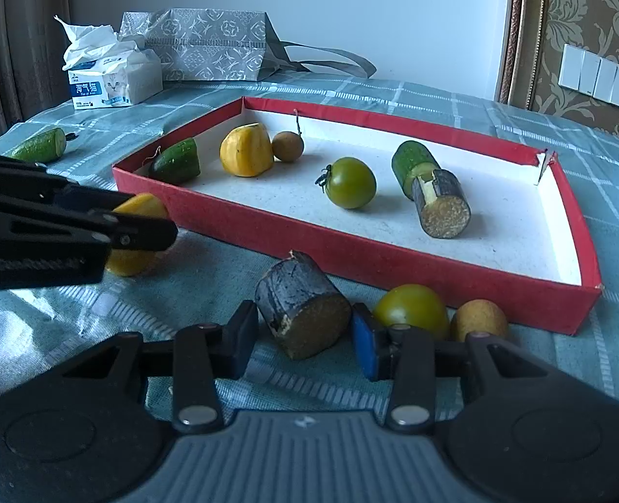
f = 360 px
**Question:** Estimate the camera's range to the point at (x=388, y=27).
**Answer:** 25.4 in

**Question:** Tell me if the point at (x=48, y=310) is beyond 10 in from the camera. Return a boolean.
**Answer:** False

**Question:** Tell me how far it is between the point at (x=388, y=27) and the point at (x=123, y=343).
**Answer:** 30.6 in

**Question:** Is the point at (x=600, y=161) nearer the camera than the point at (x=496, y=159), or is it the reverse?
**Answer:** The point at (x=496, y=159)

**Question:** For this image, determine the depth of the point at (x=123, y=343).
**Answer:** 3.1 in

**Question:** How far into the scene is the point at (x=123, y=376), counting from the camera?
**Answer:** 2.6 in

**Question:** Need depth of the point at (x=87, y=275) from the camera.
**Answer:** 4.7 in

